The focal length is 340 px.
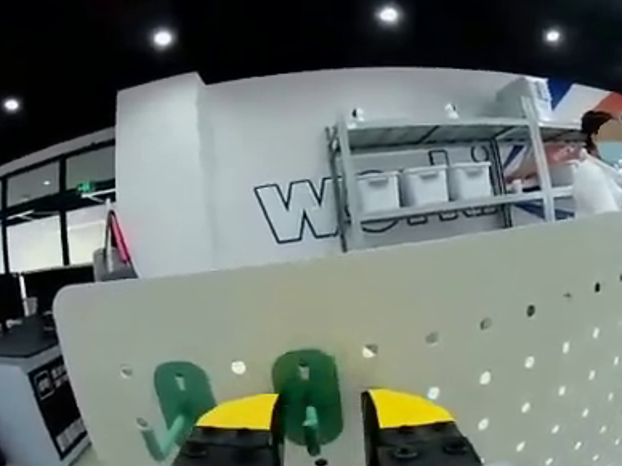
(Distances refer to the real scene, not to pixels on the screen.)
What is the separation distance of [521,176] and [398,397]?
9.878ft

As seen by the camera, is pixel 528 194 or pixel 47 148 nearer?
pixel 528 194

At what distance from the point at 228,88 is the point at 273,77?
388 mm

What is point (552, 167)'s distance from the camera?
2.57 m

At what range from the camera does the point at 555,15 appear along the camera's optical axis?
6.798 ft

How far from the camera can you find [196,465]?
0.06 metres

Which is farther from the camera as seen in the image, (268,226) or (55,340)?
(268,226)

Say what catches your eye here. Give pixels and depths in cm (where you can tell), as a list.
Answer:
- metal shelving rack (436,180): 204.3 cm
- person (592,159)
- green hook (306,396): 12.1 cm
- white pegboard (565,356): 12.7 cm

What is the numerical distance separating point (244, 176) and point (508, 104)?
2318mm

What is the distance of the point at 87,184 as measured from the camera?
9.733ft

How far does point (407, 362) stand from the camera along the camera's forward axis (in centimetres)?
12.4

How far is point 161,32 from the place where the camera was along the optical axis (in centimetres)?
184.5

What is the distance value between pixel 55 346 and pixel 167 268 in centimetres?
100.3

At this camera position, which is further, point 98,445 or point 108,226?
point 108,226

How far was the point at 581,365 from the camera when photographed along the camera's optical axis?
128 millimetres

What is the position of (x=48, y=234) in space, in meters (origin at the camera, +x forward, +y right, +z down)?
(2.920, -2.892, 0.013)

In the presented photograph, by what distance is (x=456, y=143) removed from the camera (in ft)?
8.54

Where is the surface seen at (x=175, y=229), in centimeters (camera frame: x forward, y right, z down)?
(225.8, -95.5, -2.3)
